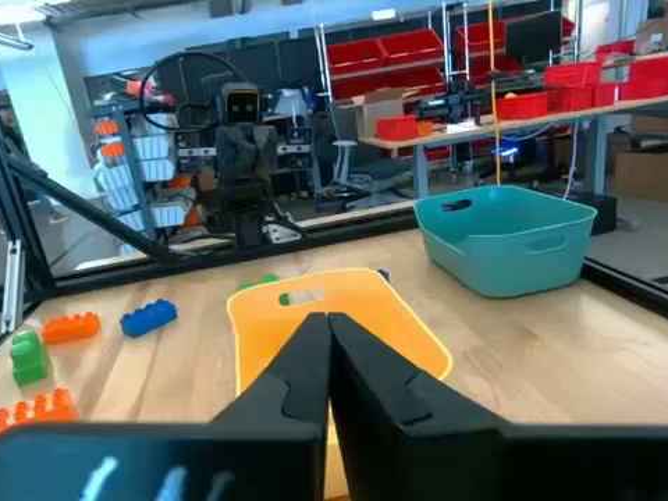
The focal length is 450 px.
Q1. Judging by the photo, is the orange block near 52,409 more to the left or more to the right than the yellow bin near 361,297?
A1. left

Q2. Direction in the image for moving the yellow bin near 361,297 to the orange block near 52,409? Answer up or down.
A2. down

